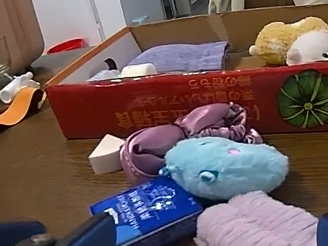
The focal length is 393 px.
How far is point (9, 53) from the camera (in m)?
0.687
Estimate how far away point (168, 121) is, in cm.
39.6
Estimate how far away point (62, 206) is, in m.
0.334
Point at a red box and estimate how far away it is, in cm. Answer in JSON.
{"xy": [205, 97], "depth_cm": 37.0}
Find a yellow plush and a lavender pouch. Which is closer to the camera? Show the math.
Yellow plush: pixel (288, 39), depth ~ 48.5 cm
Lavender pouch: pixel (183, 55), depth ~ 53.5 cm
Comparison: 48.5 < 53.5
Closer to the camera: yellow plush
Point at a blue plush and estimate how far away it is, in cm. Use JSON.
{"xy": [228, 168], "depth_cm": 25.9}
